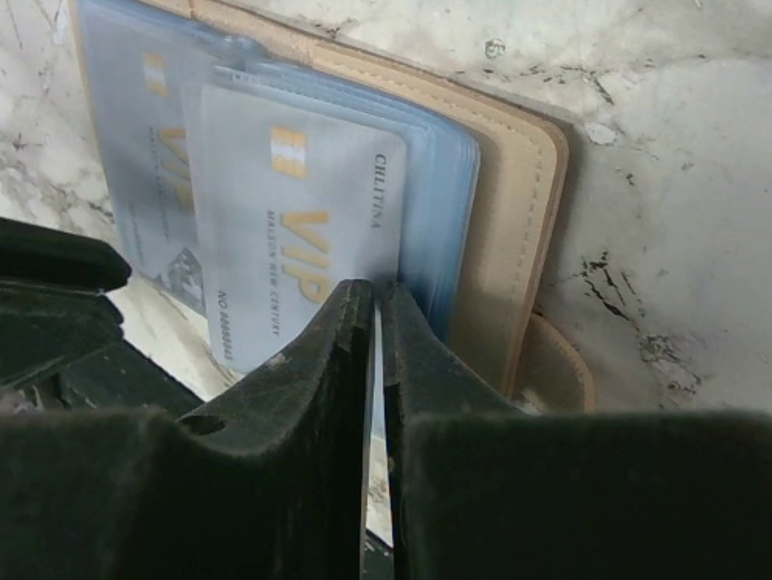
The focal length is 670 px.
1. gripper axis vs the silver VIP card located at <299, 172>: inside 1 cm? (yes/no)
No.
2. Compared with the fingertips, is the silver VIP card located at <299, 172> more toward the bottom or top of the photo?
Top.
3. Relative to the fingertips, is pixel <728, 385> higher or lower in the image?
Lower.
